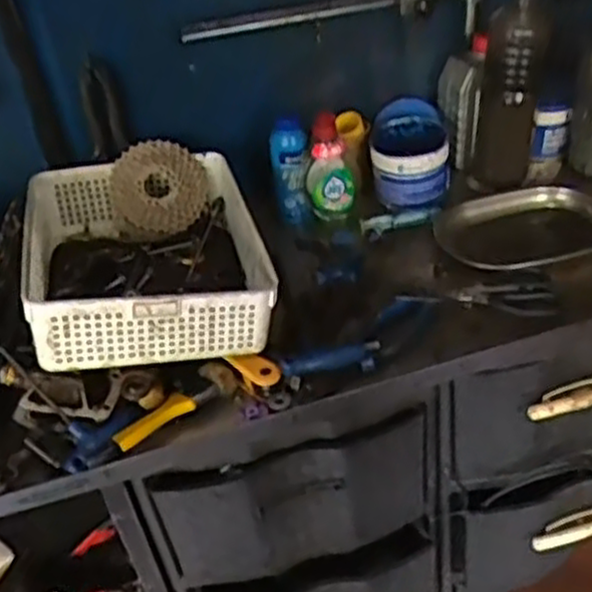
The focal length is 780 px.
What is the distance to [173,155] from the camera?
0.98 m

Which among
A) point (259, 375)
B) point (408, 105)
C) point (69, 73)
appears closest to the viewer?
point (259, 375)

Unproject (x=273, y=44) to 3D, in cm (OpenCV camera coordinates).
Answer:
(-2.8, -31.6, 97.5)

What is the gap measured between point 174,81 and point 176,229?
0.18m

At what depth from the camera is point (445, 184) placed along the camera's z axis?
997 mm

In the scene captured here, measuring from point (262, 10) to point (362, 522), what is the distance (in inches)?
24.32

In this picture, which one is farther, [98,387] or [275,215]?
[275,215]

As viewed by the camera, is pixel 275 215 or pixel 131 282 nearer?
pixel 131 282

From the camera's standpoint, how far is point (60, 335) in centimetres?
73.7

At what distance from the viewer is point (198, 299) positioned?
2.438 feet

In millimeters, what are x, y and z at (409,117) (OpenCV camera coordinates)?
(154, -241, 1051)

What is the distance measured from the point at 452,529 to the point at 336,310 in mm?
310

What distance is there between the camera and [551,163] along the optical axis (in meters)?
1.06

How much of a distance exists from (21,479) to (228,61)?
543 millimetres

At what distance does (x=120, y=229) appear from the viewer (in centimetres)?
99.2

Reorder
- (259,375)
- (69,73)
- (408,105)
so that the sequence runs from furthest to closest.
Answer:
(408,105), (69,73), (259,375)

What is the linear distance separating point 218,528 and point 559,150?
2.206 ft

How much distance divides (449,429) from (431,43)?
48.8cm

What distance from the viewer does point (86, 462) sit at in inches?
29.31

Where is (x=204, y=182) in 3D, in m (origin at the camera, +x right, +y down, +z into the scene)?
(-0.118, -0.146, 1.002)

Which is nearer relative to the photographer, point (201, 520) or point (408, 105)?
point (201, 520)

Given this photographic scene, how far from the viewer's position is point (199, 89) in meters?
0.97

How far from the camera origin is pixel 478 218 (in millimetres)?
997
